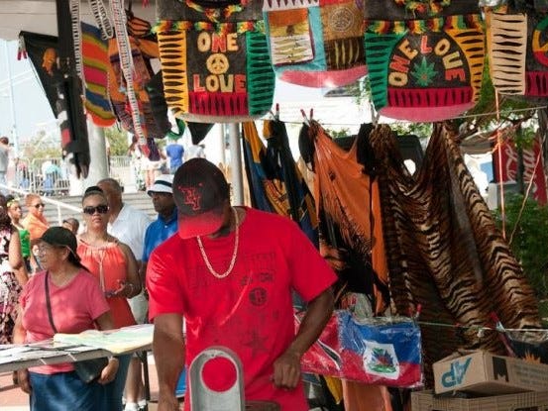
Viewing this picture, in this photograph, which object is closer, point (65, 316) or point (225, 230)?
point (225, 230)

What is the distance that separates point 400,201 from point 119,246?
1.99 meters

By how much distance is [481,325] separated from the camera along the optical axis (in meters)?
7.04

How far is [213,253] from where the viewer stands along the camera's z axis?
467cm

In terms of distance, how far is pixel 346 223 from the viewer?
7286 mm

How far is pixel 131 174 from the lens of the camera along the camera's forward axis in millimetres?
33191

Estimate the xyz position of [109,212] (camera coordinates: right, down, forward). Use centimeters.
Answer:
(-115, 5, 870)

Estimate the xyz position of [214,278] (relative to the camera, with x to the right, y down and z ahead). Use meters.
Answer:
(-0.22, 0.27, 4.65)

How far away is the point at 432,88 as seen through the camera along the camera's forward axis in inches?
243

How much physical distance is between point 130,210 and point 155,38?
6.37 ft

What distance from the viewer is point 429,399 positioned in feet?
19.4

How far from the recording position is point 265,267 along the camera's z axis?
15.3ft

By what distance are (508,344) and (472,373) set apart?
1.28 meters

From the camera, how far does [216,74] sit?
6593mm

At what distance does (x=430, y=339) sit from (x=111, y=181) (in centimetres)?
304

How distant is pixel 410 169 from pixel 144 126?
5.68 ft

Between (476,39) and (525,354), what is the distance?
1.75m

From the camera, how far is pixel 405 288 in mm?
7205

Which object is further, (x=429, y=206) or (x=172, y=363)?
(x=429, y=206)

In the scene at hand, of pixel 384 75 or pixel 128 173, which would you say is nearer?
pixel 384 75

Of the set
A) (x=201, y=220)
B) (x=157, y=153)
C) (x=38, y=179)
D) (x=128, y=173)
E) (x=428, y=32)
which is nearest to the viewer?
(x=201, y=220)

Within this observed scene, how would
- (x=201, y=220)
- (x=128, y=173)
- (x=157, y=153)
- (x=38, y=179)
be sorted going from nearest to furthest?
(x=201, y=220) → (x=157, y=153) → (x=38, y=179) → (x=128, y=173)

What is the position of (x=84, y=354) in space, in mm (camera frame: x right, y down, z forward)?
(-927, 728, 6094)
